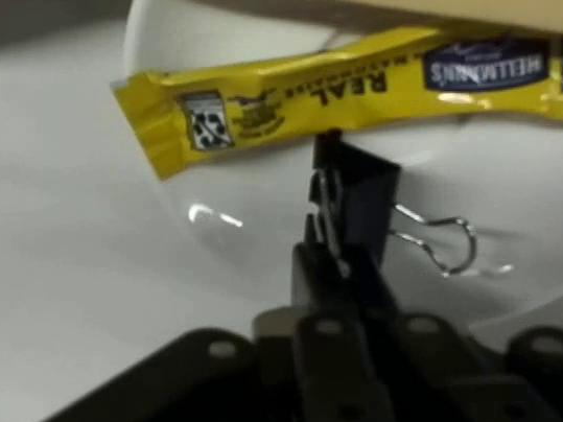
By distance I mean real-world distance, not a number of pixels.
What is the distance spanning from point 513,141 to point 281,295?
7.0cm

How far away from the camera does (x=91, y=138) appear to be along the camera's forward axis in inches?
8.19

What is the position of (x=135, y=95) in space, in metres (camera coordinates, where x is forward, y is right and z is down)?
(0.172, -0.033, -0.026)

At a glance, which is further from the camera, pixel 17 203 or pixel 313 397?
pixel 17 203

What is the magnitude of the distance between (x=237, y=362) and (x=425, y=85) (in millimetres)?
80

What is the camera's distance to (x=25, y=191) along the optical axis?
22.3 centimetres

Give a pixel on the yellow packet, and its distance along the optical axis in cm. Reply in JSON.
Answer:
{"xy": [381, 93], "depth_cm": 17.0}

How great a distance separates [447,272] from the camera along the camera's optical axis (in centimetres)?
18.9

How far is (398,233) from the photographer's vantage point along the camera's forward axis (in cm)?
18.8

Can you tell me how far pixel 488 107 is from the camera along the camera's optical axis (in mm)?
166

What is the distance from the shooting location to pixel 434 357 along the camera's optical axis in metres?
0.122

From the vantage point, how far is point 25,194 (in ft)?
0.734

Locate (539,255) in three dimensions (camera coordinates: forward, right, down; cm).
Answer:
(18.3, 5.8, 1.0)

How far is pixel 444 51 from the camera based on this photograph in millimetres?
163

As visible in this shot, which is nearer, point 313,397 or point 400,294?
point 313,397

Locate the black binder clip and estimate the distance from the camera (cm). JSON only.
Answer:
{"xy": [369, 196], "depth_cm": 16.7}

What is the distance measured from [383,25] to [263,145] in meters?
0.039

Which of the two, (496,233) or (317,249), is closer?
(317,249)

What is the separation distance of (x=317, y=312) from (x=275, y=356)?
12mm
